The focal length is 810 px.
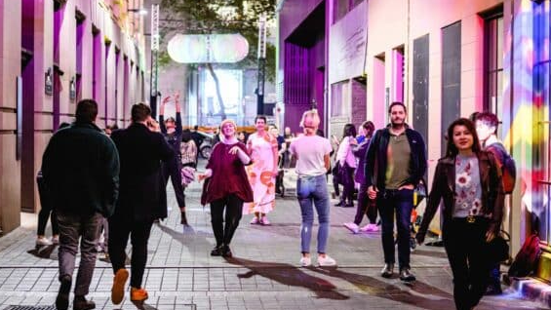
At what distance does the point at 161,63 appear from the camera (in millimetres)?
51488

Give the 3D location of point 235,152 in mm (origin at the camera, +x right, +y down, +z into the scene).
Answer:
(-507, -31, 10318)

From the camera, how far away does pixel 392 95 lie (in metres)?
16.2

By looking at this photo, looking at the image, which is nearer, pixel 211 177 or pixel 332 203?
pixel 211 177

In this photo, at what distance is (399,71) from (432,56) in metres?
2.81

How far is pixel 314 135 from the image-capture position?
9.90 metres

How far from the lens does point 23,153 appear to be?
14.8 metres

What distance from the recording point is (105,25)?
80.7 ft

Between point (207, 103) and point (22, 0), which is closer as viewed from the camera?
point (22, 0)

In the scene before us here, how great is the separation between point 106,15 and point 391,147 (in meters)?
17.6

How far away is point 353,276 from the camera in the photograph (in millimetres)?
9214

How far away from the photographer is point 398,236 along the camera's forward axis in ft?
29.4

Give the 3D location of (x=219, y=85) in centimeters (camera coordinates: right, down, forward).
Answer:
(-378, -474, 5524)

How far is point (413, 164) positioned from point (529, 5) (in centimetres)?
220

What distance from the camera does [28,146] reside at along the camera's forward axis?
14747 mm

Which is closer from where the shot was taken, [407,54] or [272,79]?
[407,54]

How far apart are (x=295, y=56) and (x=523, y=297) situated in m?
26.9

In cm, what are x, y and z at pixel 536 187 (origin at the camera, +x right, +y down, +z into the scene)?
(283, 35, 896)

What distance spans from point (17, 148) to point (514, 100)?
7.33m

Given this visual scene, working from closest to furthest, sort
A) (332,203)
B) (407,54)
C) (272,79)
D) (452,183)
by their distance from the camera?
(452,183), (407,54), (332,203), (272,79)

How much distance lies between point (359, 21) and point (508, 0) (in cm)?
994

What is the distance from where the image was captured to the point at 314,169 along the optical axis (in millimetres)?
9687

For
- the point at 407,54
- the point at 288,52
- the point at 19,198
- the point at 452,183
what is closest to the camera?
the point at 452,183
